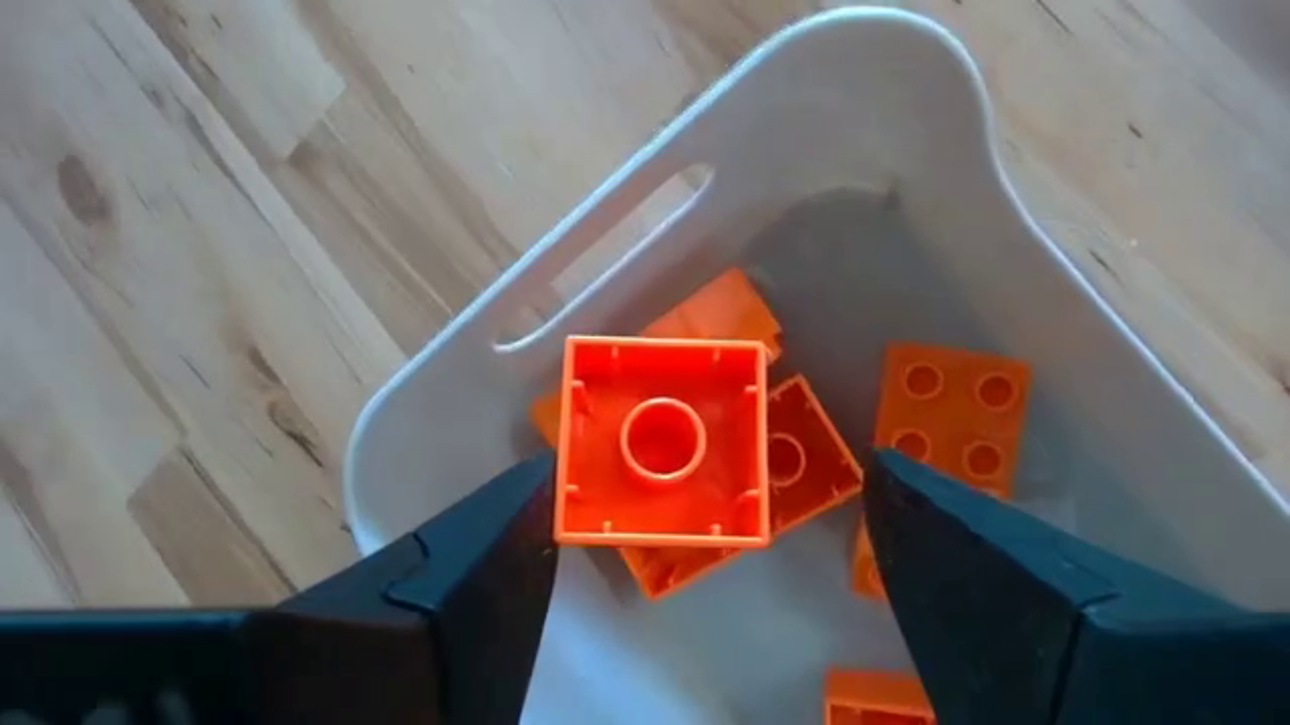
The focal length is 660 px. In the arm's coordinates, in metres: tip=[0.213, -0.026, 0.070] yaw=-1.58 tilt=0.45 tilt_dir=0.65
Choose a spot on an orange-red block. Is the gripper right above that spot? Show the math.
Orange-red block: pixel (813, 470)
Going straight down, the gripper lands at: (723, 476)
Offset right in the picture ~ 0.011 m
Offset up in the picture ~ -0.008 m
Picture right, in the arm's axes = (cos(yaw), sin(yaw)) = (cos(-1.58), sin(-1.58)) = (-0.009, -1.000)
Picture up, in the arm's axes = (-sin(yaw), cos(yaw)) = (1.000, -0.009)
Move = offset right * picture right + offset up * picture up = 0.011 * (-0.009, -1.000) + (-0.008) * (1.000, -0.009) = (-0.008, -0.011) m
Target = tip + move = (0.213, -0.026) + (-0.008, -0.011) = (0.205, -0.037) m
Length of the move = sqrt((-0.008)**2 + (-0.011)**2) = 0.014 m
Lined up (within 0.02 m)? 0.014 < 0.02, so yes
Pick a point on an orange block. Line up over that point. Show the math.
Orange block: pixel (660, 470)
Going straight down, the gripper lands at: (723, 476)
Offset right in the picture ~ -0.009 m
Offset up in the picture ~ 0.002 m
Picture right, in the arm's axes = (cos(yaw), sin(yaw)) = (cos(-1.58), sin(-1.58)) = (-0.009, -1.000)
Picture up, in the arm's axes = (-sin(yaw), cos(yaw)) = (1.000, -0.009)
Move = offset right * picture right + offset up * picture up = -0.009 * (-0.009, -1.000) + 0.002 * (1.000, -0.009) = (0.002, 0.009) m
Target = tip + move = (0.213, -0.026) + (0.002, 0.009) = (0.215, -0.017) m
Length of the move = sqrt(0.002**2 + 0.009**2) = 0.009 m
Lined up before the move (within 0.02 m)? 0.009 < 0.02, so yes
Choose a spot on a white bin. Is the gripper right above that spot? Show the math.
White bin: pixel (857, 204)
Going straight down, the gripper lands at: (723, 476)
Offset right in the picture ~ 0.021 m
Offset up in the picture ~ 0.061 m
Picture right, in the arm's axes = (cos(yaw), sin(yaw)) = (cos(-1.58), sin(-1.58)) = (-0.009, -1.000)
Picture up, in the arm's axes = (-sin(yaw), cos(yaw)) = (1.000, -0.009)
Move = offset right * picture right + offset up * picture up = 0.021 * (-0.009, -1.000) + 0.061 * (1.000, -0.009) = (0.061, -0.022) m
Target = tip + move = (0.213, -0.026) + (0.061, -0.022) = (0.274, -0.048) m
Length of the move = sqrt(0.061**2 + (-0.022)**2) = 0.065 m
Lined up (within 0.02 m)? 0.065 >= 0.02, so no
